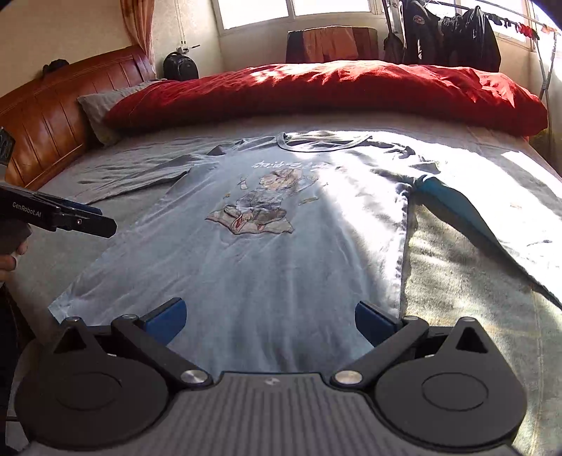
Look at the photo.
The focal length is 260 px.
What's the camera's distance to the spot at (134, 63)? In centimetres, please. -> 126.6 centimetres
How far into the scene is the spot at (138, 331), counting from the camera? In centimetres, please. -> 7.5 centimetres
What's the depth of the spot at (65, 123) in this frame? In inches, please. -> 37.3 inches
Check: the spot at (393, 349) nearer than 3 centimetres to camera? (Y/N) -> N
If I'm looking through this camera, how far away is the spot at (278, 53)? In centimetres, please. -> 200.4 centimetres
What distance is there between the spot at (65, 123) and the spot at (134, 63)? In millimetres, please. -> 675 millimetres
